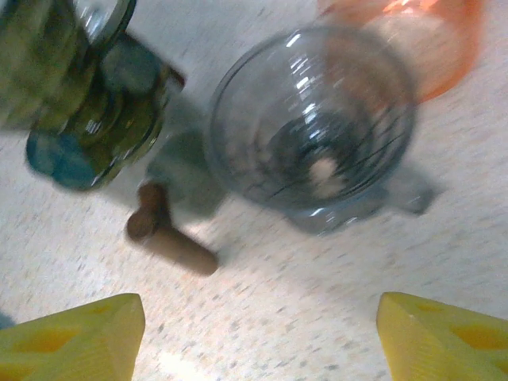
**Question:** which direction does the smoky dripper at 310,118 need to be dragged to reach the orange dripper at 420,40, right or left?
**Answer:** Right.

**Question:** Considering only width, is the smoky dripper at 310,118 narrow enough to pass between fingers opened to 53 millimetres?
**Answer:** No.

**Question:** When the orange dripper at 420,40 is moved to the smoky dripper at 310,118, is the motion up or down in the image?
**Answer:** Down.

